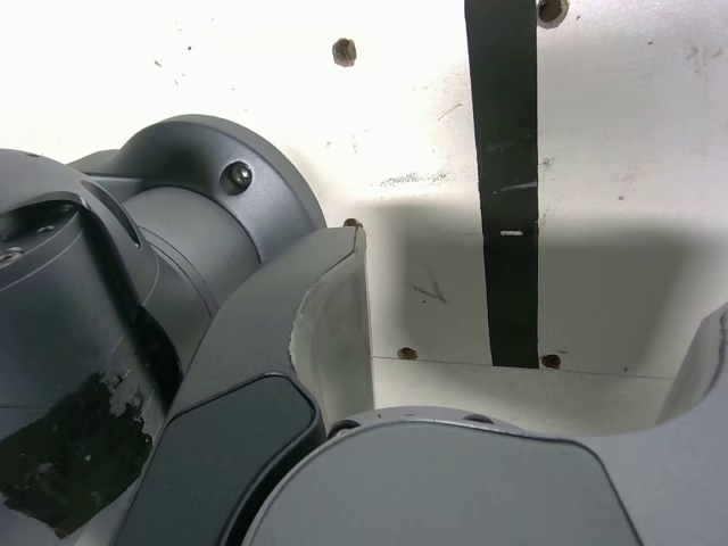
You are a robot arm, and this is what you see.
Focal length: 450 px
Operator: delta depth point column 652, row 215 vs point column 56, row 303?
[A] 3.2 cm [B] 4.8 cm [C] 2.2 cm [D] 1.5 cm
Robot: B
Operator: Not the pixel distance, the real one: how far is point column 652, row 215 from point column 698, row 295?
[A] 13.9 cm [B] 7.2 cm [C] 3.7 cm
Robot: C
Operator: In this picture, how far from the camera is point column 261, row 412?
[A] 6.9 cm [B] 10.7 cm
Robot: A
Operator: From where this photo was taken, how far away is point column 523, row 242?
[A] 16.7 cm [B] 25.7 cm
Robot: A
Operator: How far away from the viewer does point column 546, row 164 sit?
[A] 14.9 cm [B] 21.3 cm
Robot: A
